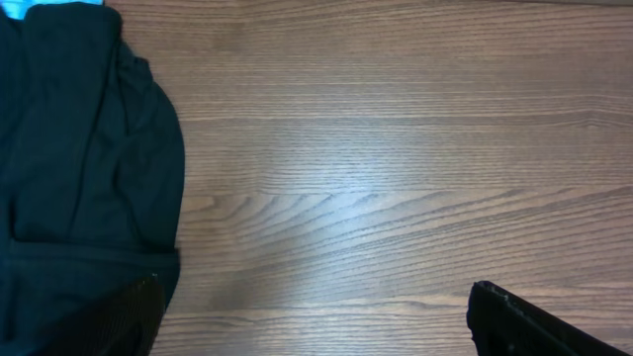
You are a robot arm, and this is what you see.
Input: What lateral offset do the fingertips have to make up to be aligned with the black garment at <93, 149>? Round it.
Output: left by 0.22 meters
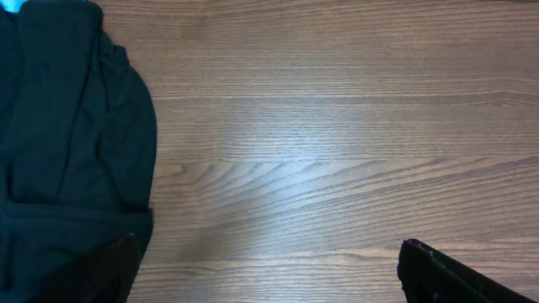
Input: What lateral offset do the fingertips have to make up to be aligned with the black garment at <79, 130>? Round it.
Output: left by 0.22 meters
